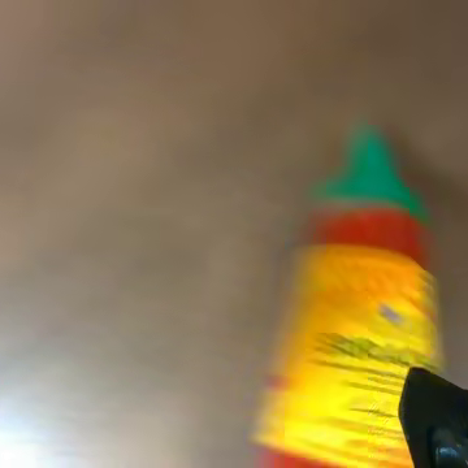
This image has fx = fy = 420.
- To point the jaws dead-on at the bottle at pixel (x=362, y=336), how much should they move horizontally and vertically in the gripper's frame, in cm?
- Right 6.1 centimeters, down 3.0 centimeters.
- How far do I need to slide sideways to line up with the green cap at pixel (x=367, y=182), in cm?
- Right 7.9 centimeters.
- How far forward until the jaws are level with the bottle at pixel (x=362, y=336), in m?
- Around 0.056 meters.
